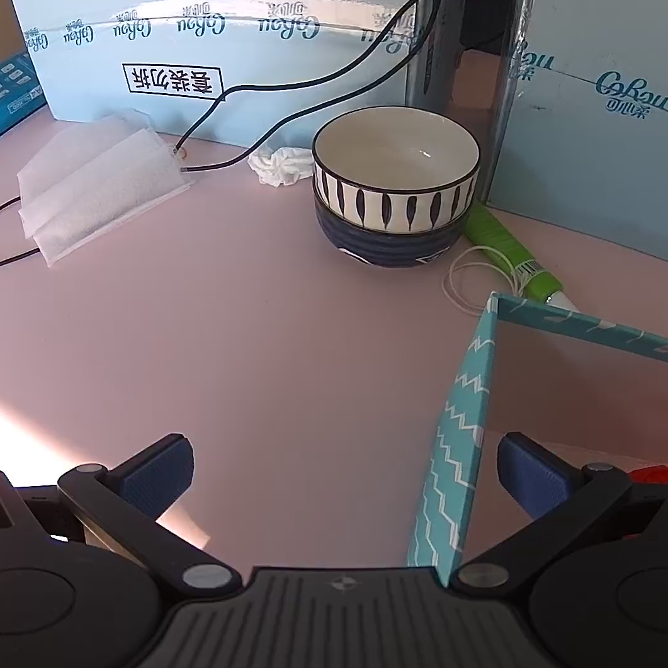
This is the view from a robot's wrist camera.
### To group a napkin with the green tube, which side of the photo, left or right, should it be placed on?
Right.

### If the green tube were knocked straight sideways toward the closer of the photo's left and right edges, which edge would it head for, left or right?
Right.

